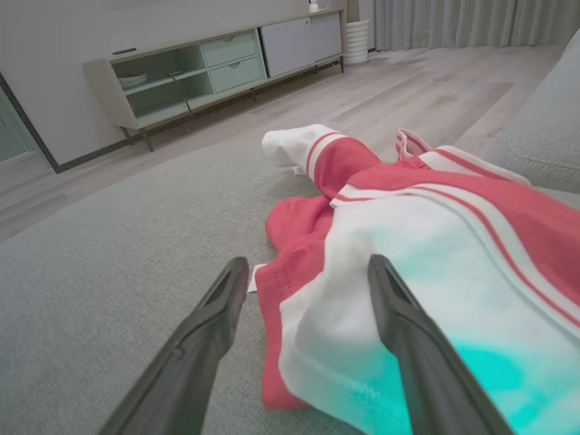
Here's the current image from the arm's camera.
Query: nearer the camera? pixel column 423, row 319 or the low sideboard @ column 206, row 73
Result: pixel column 423, row 319
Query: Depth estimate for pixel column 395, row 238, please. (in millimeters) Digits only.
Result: 112
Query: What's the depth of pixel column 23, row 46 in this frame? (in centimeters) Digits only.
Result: 160.4
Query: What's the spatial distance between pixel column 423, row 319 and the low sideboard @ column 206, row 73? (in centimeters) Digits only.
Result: 216.1
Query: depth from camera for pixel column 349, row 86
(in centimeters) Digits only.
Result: 233.1
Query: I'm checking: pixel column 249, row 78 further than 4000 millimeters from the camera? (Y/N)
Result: N
